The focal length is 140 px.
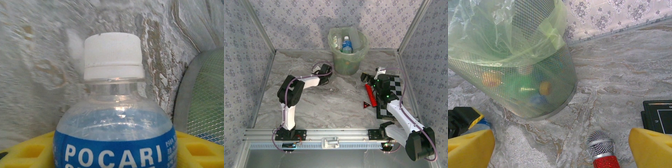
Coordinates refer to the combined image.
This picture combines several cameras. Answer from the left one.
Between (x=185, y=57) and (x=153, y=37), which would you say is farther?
(x=185, y=57)

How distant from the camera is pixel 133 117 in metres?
0.06

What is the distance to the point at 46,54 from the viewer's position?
0.09 metres

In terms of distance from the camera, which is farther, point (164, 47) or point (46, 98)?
point (164, 47)

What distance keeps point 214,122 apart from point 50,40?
0.484 ft

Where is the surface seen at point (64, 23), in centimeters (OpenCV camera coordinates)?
(-3.3, -4.2, 9.8)

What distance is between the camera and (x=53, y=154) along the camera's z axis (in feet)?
0.22

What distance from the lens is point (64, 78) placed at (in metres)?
0.10

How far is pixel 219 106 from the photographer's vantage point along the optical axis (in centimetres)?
12.4

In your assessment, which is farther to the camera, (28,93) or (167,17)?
(167,17)

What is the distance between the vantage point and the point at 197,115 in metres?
0.14

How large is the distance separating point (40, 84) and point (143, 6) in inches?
4.70

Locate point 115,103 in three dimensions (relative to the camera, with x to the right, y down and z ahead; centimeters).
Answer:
(0.2, 0.9, 6.9)

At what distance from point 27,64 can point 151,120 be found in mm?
78

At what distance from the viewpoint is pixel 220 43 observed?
0.23 meters

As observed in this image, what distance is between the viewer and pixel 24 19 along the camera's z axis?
0.09 meters

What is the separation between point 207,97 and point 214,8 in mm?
177
